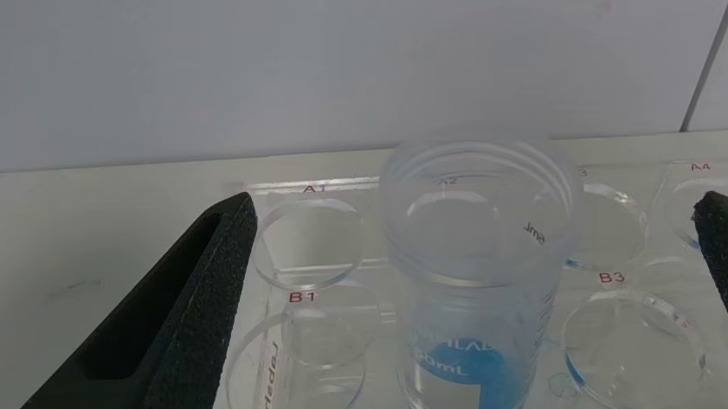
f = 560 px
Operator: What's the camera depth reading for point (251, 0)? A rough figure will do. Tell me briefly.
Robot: 9 inches from the camera.
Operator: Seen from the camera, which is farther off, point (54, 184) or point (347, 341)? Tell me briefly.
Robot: Point (54, 184) lies farther out.
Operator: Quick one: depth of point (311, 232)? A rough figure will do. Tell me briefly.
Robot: 10 inches.
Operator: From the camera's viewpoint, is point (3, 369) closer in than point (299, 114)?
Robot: yep
